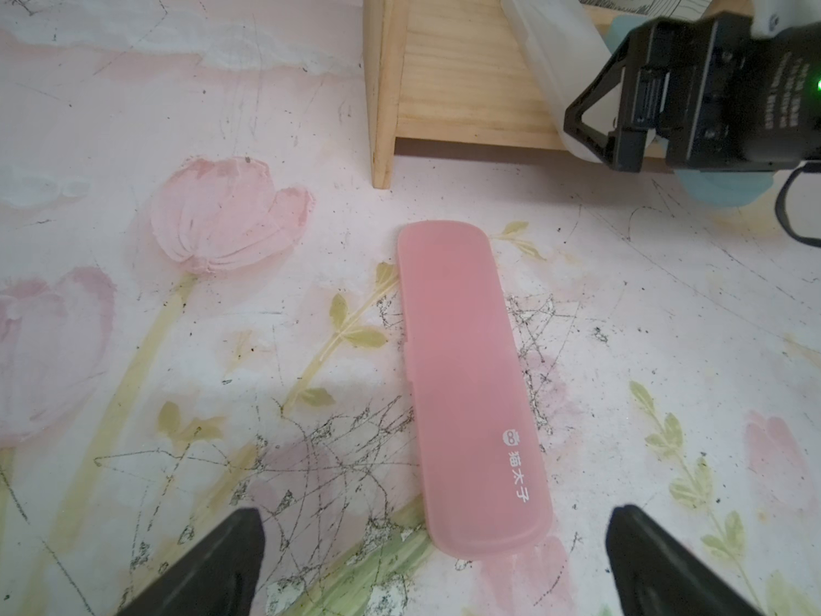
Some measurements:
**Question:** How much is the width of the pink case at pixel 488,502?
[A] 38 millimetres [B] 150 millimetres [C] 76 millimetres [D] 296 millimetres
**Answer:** C

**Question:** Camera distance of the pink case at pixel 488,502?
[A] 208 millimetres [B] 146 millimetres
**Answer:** A

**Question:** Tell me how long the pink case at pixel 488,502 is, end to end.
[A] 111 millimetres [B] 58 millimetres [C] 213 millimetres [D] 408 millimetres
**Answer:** C

